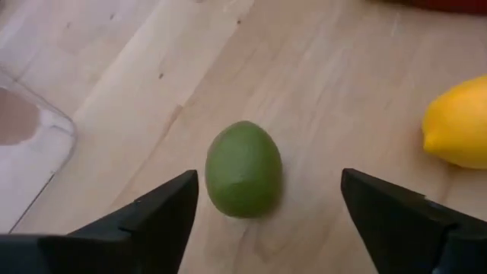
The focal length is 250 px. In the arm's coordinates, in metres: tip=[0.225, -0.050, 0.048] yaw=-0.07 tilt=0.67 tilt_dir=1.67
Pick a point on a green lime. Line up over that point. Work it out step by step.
Green lime: at (244, 164)
Going straight down, the gripper lands at: (270, 190)
Error right in the image ≈ -0.014 m
Error up in the image ≈ 0.013 m
Image right, in the arm's axes = (cos(yaw), sin(yaw)) = (cos(-0.07), sin(-0.07)) = (0.998, -0.070)
Image up, in the arm's axes = (-sin(yaw), cos(yaw)) = (0.070, 0.998)
Move = error right × image right + error up × image up = -0.014 × (0.998, -0.070) + 0.013 × (0.070, 0.998) = (-0.013, 0.014) m
Goal = tip + move = (0.225, -0.050) + (-0.013, 0.014) = (0.212, -0.036) m
Distance to move = √((-0.013)² + 0.014²) = 0.019 m
Lined up already (within 0.02 m)? 0.019 < 0.02, so yes
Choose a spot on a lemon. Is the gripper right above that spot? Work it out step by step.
Lemon: at (455, 116)
Going straight down, the gripper lands at: (270, 190)
Error right in the image ≈ 0.099 m
Error up in the image ≈ 0.035 m
Image right, in the arm's axes = (cos(yaw), sin(yaw)) = (cos(-0.07), sin(-0.07)) = (0.998, -0.070)
Image up, in the arm's axes = (-sin(yaw), cos(yaw)) = (0.070, 0.998)
Move = error right × image right + error up × image up = 0.099 × (0.998, -0.070) + 0.035 × (0.070, 0.998) = (0.101, 0.028) m
Goal = tip + move = (0.225, -0.050) + (0.101, 0.028) = (0.326, -0.022) m
Distance to move = √(0.101² + 0.028²) = 0.105 m
Lined up (within 0.02 m)? 0.105 ≥ 0.02, so no
